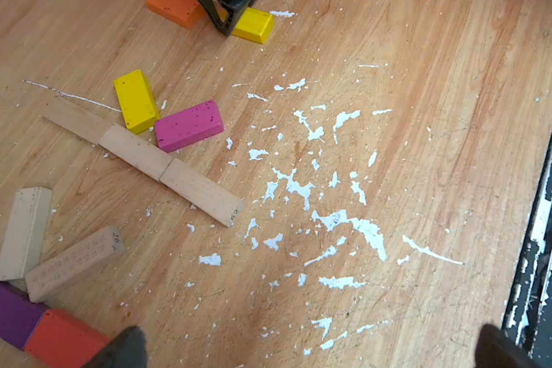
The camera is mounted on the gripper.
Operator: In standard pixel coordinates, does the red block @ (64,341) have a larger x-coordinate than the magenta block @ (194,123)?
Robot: no
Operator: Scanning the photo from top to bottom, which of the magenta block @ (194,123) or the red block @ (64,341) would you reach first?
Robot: the magenta block
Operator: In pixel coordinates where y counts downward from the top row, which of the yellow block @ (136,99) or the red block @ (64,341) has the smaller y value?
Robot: the yellow block
